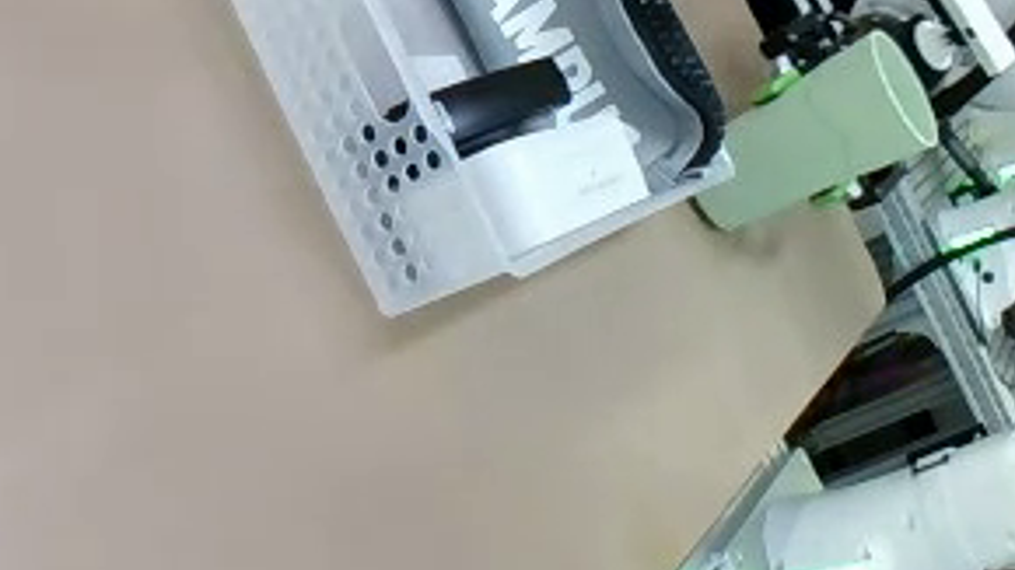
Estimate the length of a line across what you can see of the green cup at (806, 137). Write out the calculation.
Physical size ≈ 7.1 cm
Edge pixels: (783, 91), (832, 188)
Apparent size = √((832 - 783)² + (188 - 91)²) = 109 px
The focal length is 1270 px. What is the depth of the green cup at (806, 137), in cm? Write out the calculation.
Distance from the camera = focal length × physical size / apparent size = 1270 × 7.1 / 109 = 82.7 cm
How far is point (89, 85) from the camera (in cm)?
44.6
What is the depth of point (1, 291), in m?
0.38
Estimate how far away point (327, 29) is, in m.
0.51
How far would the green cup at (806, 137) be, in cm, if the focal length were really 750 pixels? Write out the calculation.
Distance from the camera = focal length × physical size / apparent size = 750 × 7.1 / 109 = 48.9 cm
